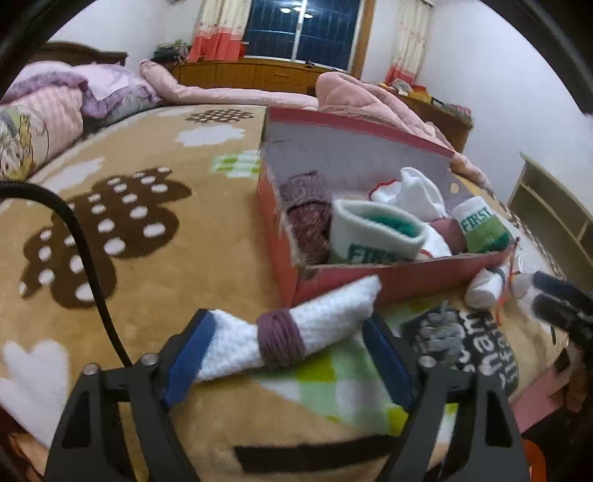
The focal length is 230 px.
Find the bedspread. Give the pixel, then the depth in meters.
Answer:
(156, 245), 0.160 meters

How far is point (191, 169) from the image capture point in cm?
27.4

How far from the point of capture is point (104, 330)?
10.2 centimetres

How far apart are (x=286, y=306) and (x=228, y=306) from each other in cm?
3.5

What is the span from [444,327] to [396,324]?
0.042 meters

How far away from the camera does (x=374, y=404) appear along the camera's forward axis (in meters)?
0.094

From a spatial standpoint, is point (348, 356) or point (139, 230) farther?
point (139, 230)

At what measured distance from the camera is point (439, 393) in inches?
1.99

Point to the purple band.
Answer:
(293, 334)

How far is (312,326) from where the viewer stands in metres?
0.102

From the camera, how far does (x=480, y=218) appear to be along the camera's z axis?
0.153 m

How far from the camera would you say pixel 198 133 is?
429mm

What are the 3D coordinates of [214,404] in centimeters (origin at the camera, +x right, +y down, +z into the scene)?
(-3.5, 7.2, 8.7)

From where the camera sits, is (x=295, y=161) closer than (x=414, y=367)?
No

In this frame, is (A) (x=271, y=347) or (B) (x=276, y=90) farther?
(B) (x=276, y=90)

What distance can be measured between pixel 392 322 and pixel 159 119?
81.6 cm

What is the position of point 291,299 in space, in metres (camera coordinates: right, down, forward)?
(0.003, 0.025, 0.122)

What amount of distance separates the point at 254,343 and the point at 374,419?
76 mm

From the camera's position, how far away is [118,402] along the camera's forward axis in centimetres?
7.5

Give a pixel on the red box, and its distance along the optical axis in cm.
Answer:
(389, 276), 11.9 cm
